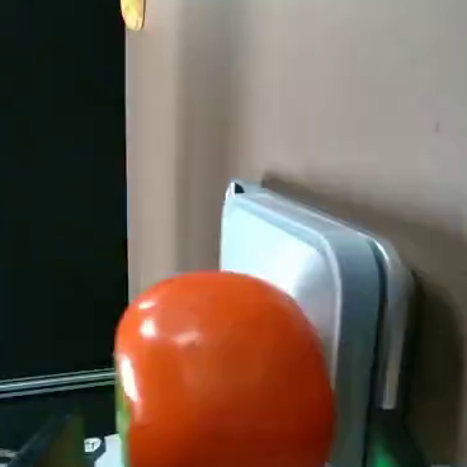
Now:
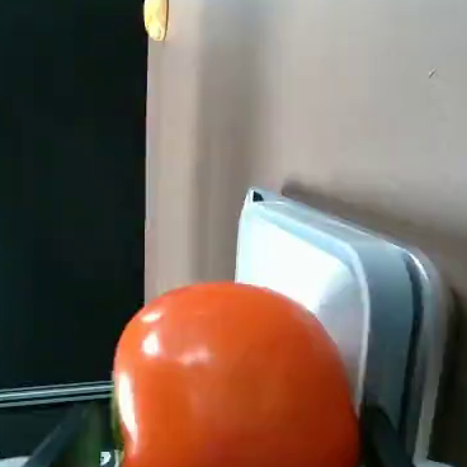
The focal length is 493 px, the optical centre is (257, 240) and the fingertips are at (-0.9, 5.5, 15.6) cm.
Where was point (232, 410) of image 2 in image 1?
[221, 385]
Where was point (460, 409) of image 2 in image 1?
[422, 379]
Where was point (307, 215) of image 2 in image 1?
[284, 206]
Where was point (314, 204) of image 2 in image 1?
[289, 196]
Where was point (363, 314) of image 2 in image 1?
[336, 297]
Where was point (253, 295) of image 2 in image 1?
[236, 281]
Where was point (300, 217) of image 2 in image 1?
[277, 208]
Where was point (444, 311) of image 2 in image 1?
[406, 292]
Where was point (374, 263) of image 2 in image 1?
[345, 250]
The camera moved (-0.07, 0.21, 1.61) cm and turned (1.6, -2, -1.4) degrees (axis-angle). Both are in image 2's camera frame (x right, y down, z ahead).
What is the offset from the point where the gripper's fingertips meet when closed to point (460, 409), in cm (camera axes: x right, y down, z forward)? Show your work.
Match in image 1: (422, 379)
Lens distortion: small
Corrected for the turn = (422, 379) rotated by (-1.6, 2, 1.4) degrees = (439, 400)
Shift in x = 439 - 460 = -21 px
Pixels from centre = 439 - 257 = 182 px
Depth = (focal length * move right - pixels from centre * move ahead) / shift = (493 * (-0.07) - 182 * 1.61) / (-21) = (-34.51 - 293.02) / (-21) = -327.53 / (-21) = 15.6 cm
Right of the camera = (x - centre x) * depth / focal length = (460 - 257) * 15.6 / 493 = 6.4 cm
Down from the camera = (y - centre y) * depth / focal length = (409 - 240) * 15.6 / 493 = 5.3 cm
From the fingertips = (right, down, depth) - fingertips = (6.4, 5.3, 15.6) - (-0.9, 5.5, 15.6) = (7.3, -0.2, 0.0) cm
If I closed now, would that point be between the fingertips? no
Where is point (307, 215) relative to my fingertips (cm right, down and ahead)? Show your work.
Match in image 1: (284, 206)
Lens distortion: small
Corrected for the turn = (284, 206) rotated by (-1.6, 2, 1.4) degrees = (302, 221)
Shift in y = 221 - 215 = 6 px, too small to triangulate
Depth ≈ 21.2 cm
Right of the camera = (x - centre x) * depth / focal length = (307 - 257) * 21.2 / 493 = 2.2 cm
Down from the camera = (y - centre y) * depth / focal length = (215 - 240) * 21.2 / 493 = -1.1 cm
From the fingertips = (right, down, depth) - fingertips = (2.2, -1.1, 21.2) - (-0.9, 5.5, 15.6) = (3.1, -6.6, 5.6) cm
If I closed now, would that point be between the fingertips? no
